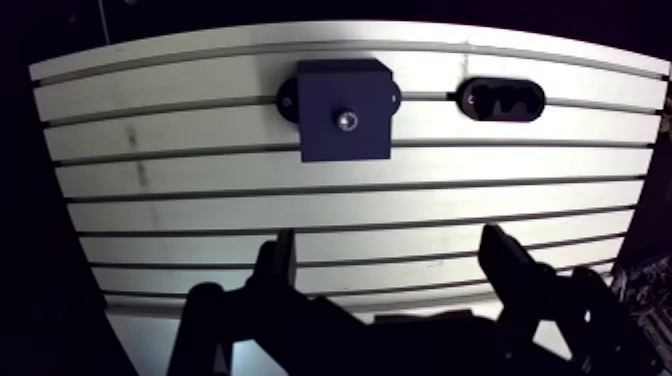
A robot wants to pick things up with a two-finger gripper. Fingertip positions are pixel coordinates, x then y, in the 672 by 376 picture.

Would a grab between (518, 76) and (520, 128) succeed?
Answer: Yes

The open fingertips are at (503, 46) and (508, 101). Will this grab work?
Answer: No

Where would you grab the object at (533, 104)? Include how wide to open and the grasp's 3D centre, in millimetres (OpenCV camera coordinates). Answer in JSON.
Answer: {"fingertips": [[501, 129], [506, 75]], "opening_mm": 59, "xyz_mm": [188, -92, 356]}

